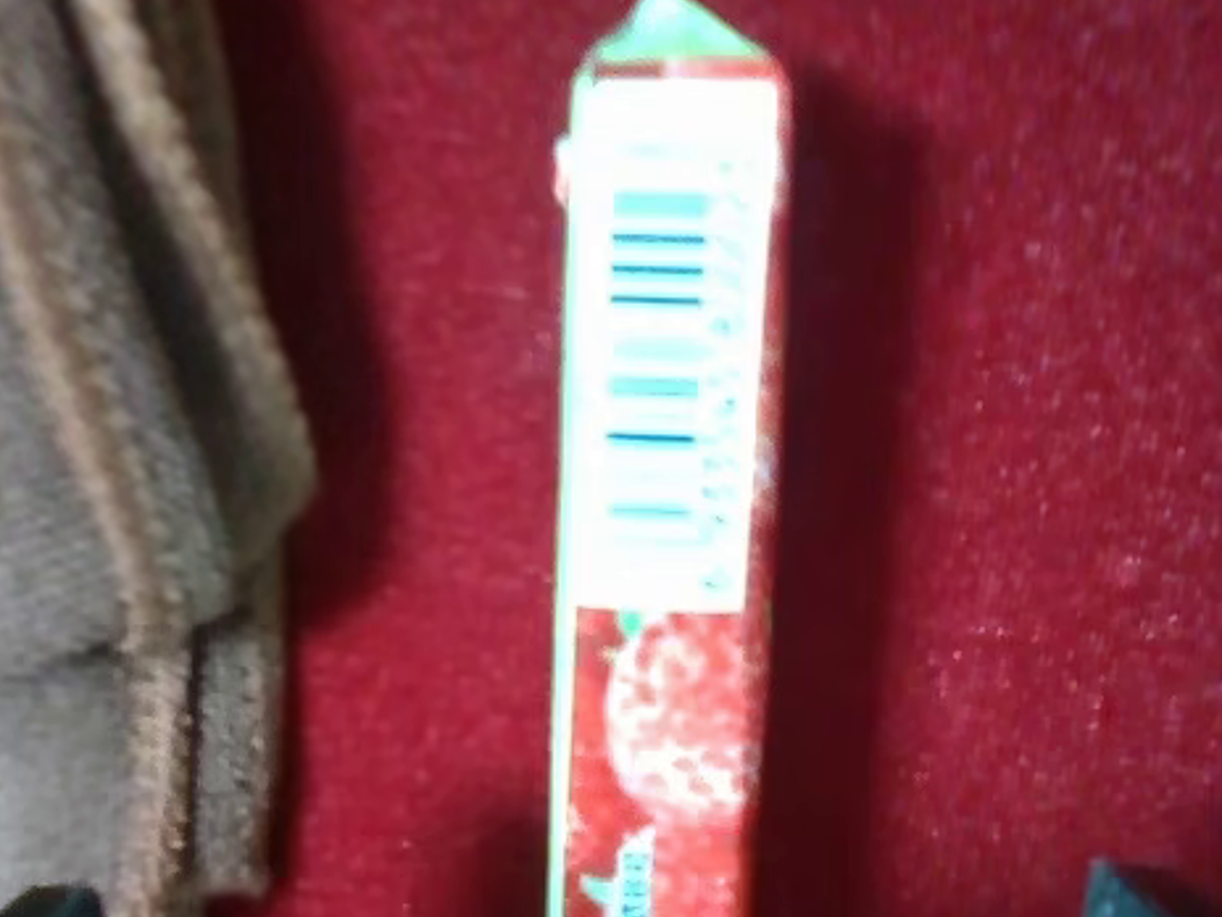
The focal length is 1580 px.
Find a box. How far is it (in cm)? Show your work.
Pixel: (672, 159)
Endpoints: (555, 596), (769, 602)
Apparent span = sqrt((769 - 555)^2 + (602 - 596)^2) = 214 px
True span: about 1.6 cm
Distance from the camera = focal length * true span / apparent span = 1580 * 1.6 / 214 = 11.8 cm
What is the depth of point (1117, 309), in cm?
13.7
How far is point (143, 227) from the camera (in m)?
0.129
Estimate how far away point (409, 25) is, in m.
0.142
